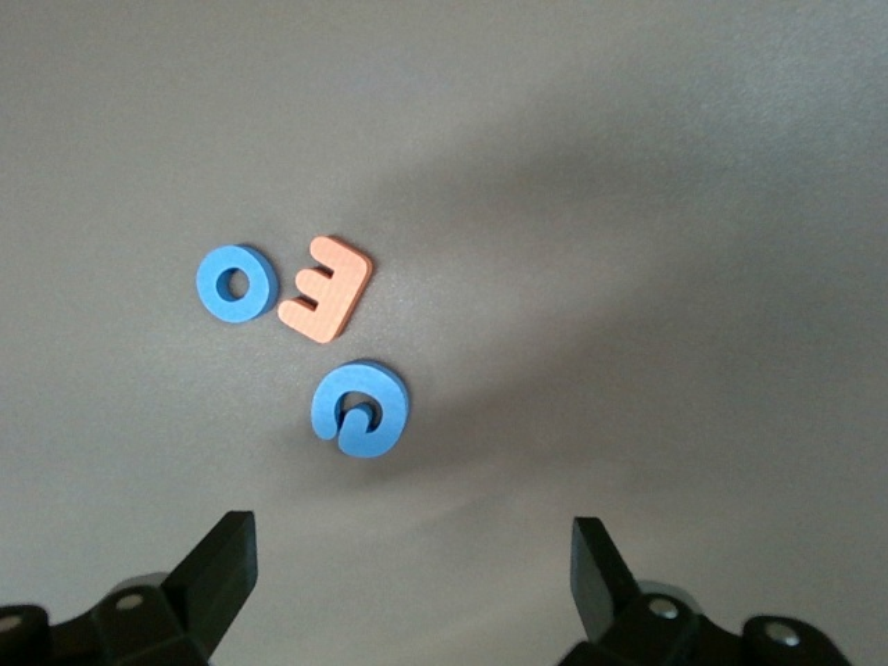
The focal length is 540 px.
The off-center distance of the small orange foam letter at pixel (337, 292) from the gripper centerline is 0.025 m left.
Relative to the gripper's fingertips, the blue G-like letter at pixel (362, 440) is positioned 0.019 m left, 0.026 m up and 0.020 m forward.
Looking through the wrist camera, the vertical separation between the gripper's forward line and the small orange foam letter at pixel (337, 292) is 0.076 m up.
